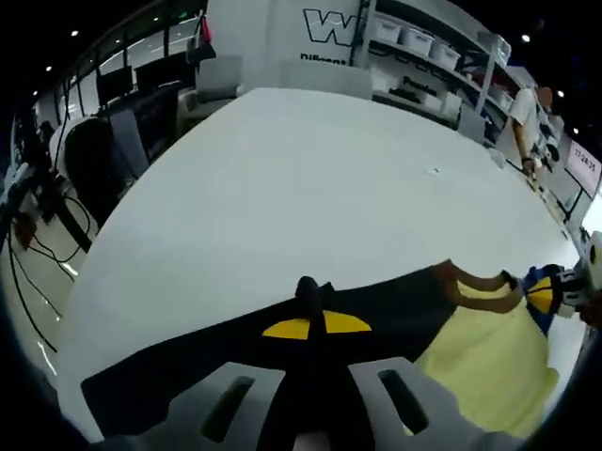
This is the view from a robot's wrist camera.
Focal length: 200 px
In this picture, how far from the camera is point (347, 85)?
Answer: Around 75.2 cm
Please report the distance between the lens and point (149, 256).
Answer: Around 13.9 cm
Depth to point (290, 79), please.
Answer: Around 72.6 cm
Depth to point (216, 317), please.
Answer: Around 11.8 cm
Which of point (267, 103) and point (250, 234) is the camera farther from?
Answer: Point (267, 103)
From this vantage point, how far off is point (287, 234)?
Answer: Around 17.3 cm
Using depth, how far is point (347, 85) from point (216, 317)?
Answer: Around 99.1 cm
Give me the direct distance from point (149, 256) to point (290, 79).
Answer: Around 90.9 cm
